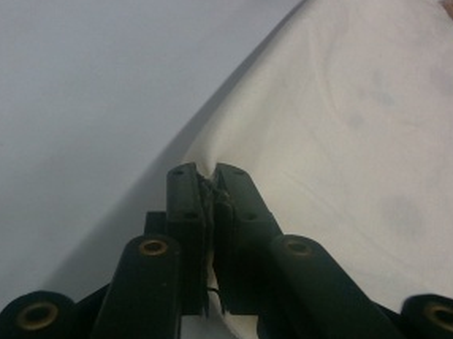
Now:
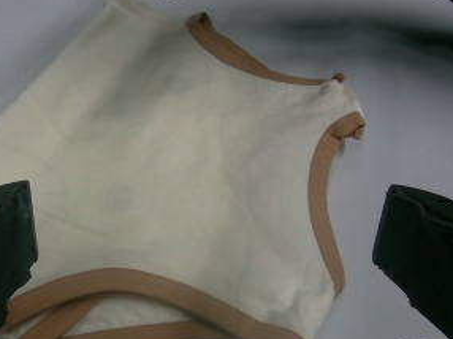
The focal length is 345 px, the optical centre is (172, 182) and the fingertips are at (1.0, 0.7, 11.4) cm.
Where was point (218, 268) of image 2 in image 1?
out of view
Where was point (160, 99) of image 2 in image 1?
[429, 96]
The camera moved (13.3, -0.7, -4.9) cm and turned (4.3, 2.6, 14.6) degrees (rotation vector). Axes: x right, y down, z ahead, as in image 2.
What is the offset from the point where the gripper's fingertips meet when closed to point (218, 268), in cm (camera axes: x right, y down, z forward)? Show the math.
Same point in image 1: out of view, so can't triangulate
Depth by eye ≈ 18.5 cm
Right of the camera = (x - centre x) × depth / focal length = (218 - 172) × 18.5 / 345 = 2.5 cm
Down from the camera = (y - centre y) × depth / focal length = (268 - 182) × 18.5 / 345 = 4.6 cm
From the fingertips = (right, down, depth) - fingertips = (2.5, 4.6, 18.5) - (1.0, 0.7, 11.4) = (1.5, 3.9, 7.1) cm
Between the fingers? no
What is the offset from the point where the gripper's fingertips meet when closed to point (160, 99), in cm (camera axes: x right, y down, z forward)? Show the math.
Same point in image 1: (429, 96)
Lens distortion: small
Corrected for the turn = (429, 96) rotated by (-4.3, -2.6, -14.6) degrees = (376, 68)
Disparity in x = 376 - 160 = 216 px
Pixels from centre = 376 - 172 = 204 px
Depth = (focal length × move right - pixels from centre × move ahead) / disparity = (345 × 13.3 - 204 × (-4.9)) / 216 = (4588.5 - (-999.6)) / 216 = 5588.1 / 216 = 25.9 cm
Right of the camera = (x - centre x) × depth / focal length = (160 - 172) × 25.9 / 345 = -0.9 cm
Down from the camera = (y - centre y) × depth / focal length = (99 - 182) × 25.9 / 345 = -6.2 cm
From the fingertips = (right, down, depth) - fingertips = (-0.9, -6.2, 25.9) - (1.0, 0.7, 11.4) = (-1.9, -6.9, 14.5) cm
Between the fingers? no
